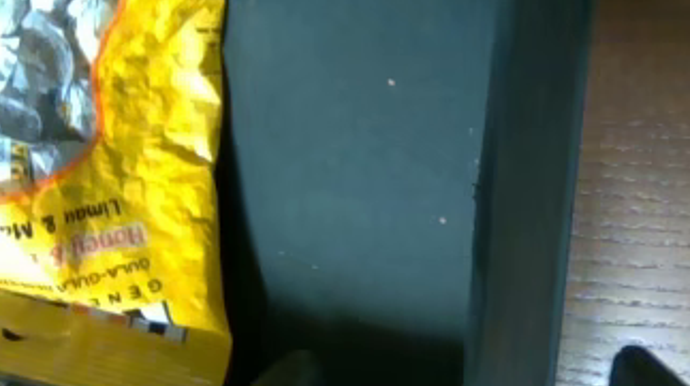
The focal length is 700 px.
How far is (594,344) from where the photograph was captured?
171 mm

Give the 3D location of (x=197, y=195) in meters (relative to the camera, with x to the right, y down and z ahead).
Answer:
(-0.038, 0.000, 0.192)

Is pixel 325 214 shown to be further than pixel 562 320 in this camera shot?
Yes

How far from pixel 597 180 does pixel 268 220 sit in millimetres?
94

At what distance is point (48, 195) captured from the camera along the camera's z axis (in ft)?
0.610

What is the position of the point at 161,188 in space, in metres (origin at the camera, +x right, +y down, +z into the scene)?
(-0.047, -0.001, 0.190)

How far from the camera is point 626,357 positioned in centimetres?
8.6

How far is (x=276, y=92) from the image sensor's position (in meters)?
0.202

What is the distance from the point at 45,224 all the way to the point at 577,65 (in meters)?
0.137

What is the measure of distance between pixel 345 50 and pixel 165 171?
0.057 metres

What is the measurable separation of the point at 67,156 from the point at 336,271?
0.075 metres

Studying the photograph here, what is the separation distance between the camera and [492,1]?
0.174 meters

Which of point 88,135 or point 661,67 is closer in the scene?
point 661,67

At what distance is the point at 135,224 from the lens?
7.52 inches

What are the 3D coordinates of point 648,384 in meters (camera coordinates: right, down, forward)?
(0.035, 0.022, 0.077)

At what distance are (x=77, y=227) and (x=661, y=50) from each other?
5.99 inches

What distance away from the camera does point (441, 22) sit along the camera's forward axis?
0.585ft

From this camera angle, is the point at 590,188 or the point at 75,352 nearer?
the point at 590,188

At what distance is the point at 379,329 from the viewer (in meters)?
0.196

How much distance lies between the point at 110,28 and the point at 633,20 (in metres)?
0.126

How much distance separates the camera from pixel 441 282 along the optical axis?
7.37 inches
